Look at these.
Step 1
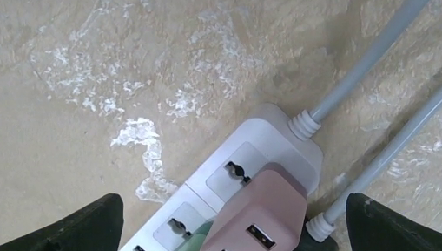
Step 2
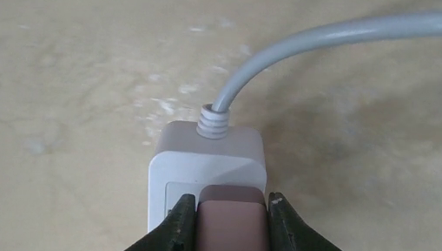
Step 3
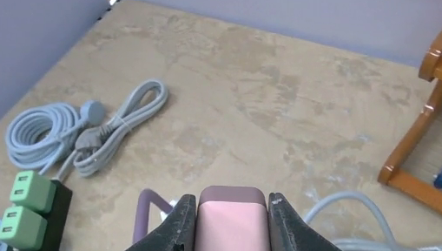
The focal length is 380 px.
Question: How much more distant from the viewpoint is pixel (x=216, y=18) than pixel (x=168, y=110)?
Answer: 11.2 centimetres.

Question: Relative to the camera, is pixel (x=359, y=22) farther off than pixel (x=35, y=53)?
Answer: No.

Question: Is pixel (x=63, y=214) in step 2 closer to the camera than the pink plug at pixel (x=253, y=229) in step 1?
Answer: No.

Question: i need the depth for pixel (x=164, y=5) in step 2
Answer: 21.9 centimetres.

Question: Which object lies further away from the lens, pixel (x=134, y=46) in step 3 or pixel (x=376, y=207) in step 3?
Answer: Pixel (x=134, y=46) in step 3.

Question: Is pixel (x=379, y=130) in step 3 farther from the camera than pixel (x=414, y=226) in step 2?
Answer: Yes.

